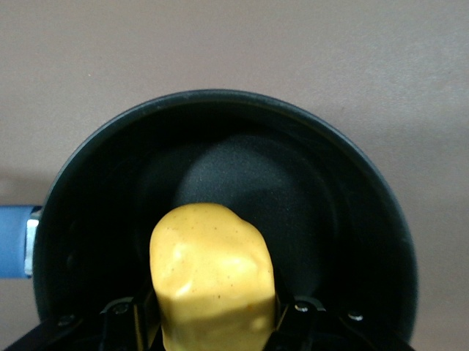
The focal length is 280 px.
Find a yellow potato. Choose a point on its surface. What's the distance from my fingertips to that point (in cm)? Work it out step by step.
Where the fingertips would meet: pixel (217, 279), depth: about 16.4 cm
Yellow potato: pixel (212, 278), depth: about 12.2 cm
Forward = object depth - fingertip depth = 12.2 - 16.4 = -4.2 cm
Right of the fingertips: about 0.0 cm
Down from the fingertips: about -1.6 cm
Total distance = sqrt(forward^2 + right^2 + down^2) = sqrt((-4.2)^2 + 0.0^2 + (-1.6)^2) = 4.5 cm
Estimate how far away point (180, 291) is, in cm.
12.1
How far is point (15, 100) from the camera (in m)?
0.213
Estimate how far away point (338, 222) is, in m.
0.192
